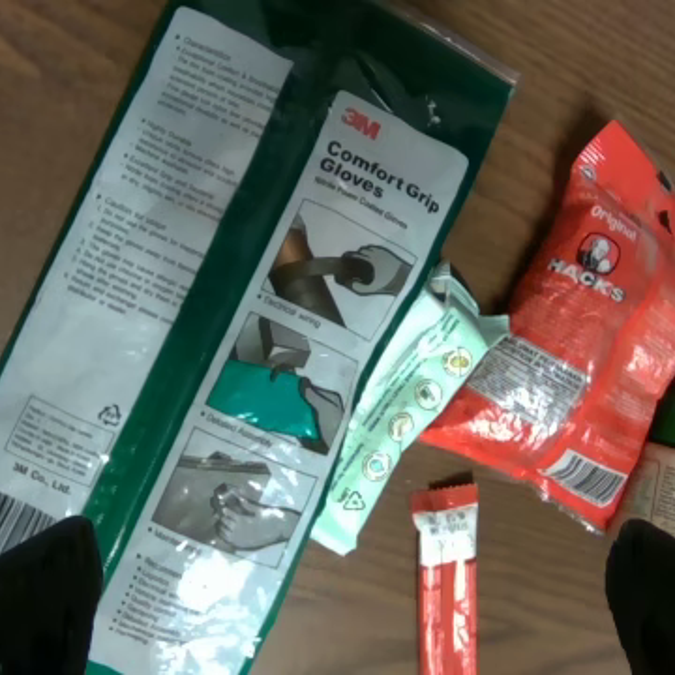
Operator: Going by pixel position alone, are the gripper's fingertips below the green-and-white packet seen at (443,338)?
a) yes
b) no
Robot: a
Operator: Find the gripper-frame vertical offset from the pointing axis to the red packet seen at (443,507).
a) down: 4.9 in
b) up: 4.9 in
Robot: a
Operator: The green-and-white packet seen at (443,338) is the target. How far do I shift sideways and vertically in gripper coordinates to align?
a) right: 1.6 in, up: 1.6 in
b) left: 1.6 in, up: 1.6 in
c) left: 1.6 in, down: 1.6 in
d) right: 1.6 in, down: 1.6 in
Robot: d
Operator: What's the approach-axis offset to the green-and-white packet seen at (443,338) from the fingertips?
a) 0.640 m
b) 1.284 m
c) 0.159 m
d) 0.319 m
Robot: c
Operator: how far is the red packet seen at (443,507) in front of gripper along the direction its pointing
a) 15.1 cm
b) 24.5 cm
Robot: a
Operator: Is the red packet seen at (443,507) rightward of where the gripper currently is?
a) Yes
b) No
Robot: a
